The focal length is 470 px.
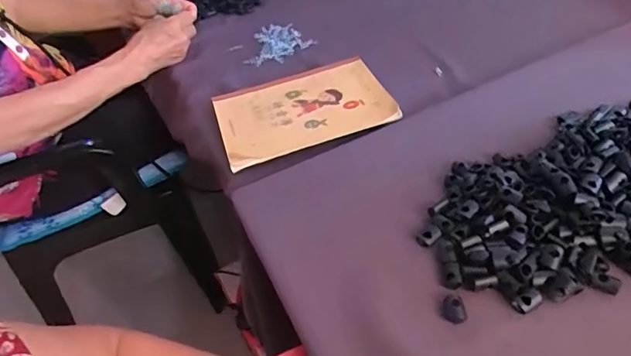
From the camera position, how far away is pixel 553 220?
0.393 m

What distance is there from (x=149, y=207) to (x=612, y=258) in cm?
68.0

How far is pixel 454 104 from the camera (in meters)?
0.521

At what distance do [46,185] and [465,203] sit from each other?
0.645 m

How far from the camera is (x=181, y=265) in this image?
34.93 inches

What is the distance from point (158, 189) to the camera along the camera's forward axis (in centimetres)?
80.7

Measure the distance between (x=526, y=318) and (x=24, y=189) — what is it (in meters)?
0.722

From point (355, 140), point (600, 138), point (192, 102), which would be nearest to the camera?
point (600, 138)

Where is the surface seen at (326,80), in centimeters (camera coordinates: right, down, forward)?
(1.5, -13.3, 63.5)

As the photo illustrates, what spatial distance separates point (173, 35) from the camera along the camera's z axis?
715 mm

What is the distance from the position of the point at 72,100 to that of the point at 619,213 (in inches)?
26.09

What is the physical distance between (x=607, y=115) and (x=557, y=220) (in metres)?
0.169

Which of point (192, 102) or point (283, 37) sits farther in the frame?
point (283, 37)

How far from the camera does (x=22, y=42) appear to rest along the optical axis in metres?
0.738

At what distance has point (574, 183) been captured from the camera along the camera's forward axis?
1.325 ft

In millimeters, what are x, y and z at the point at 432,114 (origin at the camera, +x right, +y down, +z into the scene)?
(132, -72, 526)

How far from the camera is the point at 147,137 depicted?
0.764 metres

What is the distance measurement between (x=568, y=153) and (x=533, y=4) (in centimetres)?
59.8

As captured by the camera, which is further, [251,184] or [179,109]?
[179,109]

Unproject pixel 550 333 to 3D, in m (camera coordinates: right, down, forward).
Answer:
(0.170, 0.112, 0.336)

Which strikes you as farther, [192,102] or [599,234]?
[192,102]

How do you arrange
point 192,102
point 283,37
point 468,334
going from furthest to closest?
point 283,37, point 192,102, point 468,334

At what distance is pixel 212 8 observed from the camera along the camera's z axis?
0.839 metres
